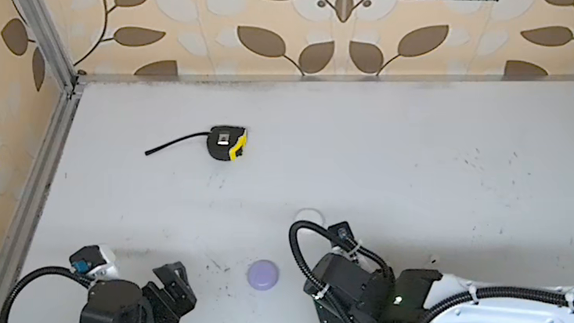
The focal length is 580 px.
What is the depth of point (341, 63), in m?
1.237
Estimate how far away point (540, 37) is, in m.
1.180
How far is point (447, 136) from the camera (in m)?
1.140
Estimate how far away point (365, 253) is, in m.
0.762
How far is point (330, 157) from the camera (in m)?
1.093
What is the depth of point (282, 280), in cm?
94.3
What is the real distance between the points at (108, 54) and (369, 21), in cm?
54.8
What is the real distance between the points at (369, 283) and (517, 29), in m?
0.722
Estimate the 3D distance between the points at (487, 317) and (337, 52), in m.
0.763
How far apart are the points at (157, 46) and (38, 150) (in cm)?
31.9
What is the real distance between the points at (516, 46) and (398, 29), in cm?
24.9
